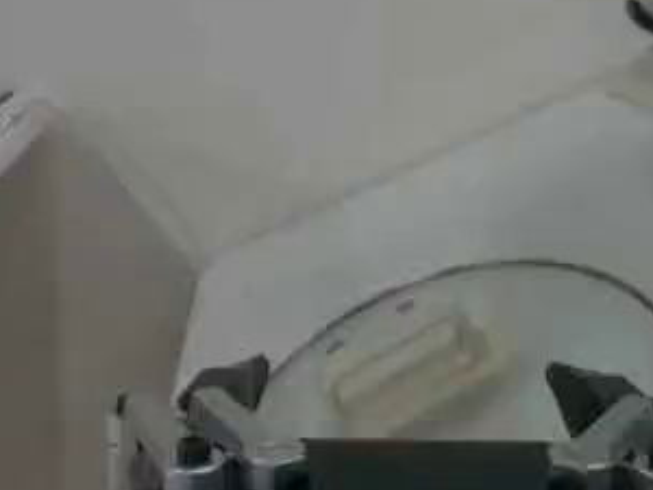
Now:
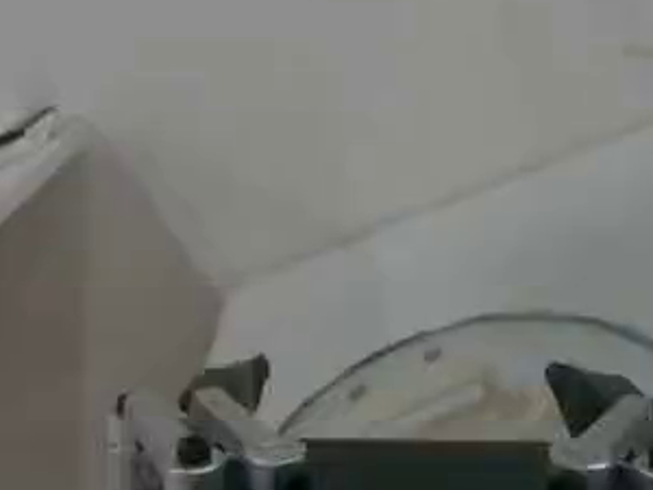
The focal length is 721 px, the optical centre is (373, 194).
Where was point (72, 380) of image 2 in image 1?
[54, 363]
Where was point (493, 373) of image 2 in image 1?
[461, 316]
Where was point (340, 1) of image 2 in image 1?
out of view
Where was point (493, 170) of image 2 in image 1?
[456, 128]
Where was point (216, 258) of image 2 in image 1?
[188, 232]
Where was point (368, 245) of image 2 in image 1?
[339, 208]
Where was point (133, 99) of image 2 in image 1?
[93, 77]
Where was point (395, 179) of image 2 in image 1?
[360, 142]
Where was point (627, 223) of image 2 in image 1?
[588, 168]
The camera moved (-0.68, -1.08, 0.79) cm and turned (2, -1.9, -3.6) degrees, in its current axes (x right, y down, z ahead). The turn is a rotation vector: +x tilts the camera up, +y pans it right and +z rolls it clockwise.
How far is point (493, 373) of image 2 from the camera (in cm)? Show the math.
In image 1: (461, 316)
Lens distortion: small
Corrected for the turn = (461, 316) rotated by (-2, 1.9, 3.6) degrees = (477, 349)
Parallax in y = 349 - 373 = -24 px
Pixels from centre = 349 - 194 = 155 px
Depth = (focal length * move down - pixels from centre * move ahead) / parallax = (721 * (-1.08) - 155 * 0.79) / (-24) = (-778.68 - 122.45) / (-24) = -901.13 / (-24) = 37.5 cm
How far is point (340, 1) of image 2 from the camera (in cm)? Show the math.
In image 1: out of view, so can't triangulate
Depth by eye ≈ 62.2 cm
